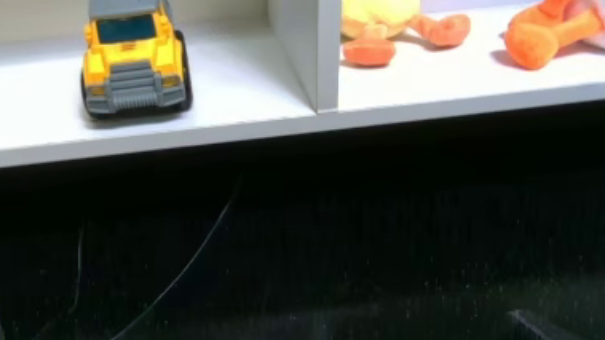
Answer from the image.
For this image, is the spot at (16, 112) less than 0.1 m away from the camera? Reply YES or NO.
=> NO
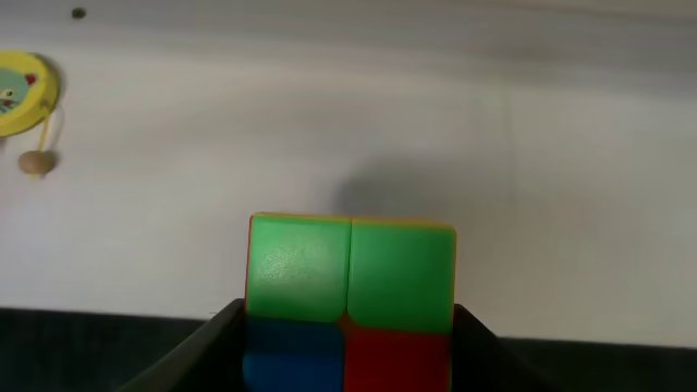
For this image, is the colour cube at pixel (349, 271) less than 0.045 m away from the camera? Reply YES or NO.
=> NO
